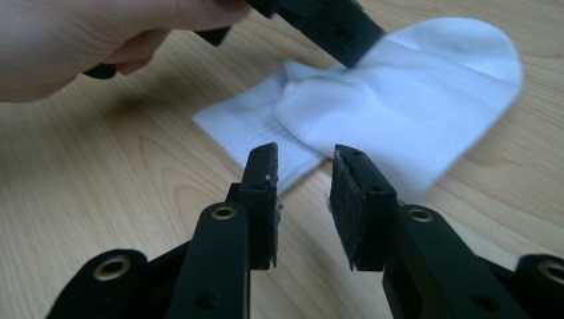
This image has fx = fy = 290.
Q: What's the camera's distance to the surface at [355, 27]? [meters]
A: Around 0.130m.
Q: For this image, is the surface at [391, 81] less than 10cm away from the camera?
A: No.
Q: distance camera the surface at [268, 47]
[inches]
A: Roughly 8.3in.
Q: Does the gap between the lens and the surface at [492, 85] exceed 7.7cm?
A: Yes.
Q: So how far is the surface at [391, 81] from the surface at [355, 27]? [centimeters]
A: Close to 3.3cm.
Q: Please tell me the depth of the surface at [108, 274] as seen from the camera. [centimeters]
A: Maybe 5.6cm.
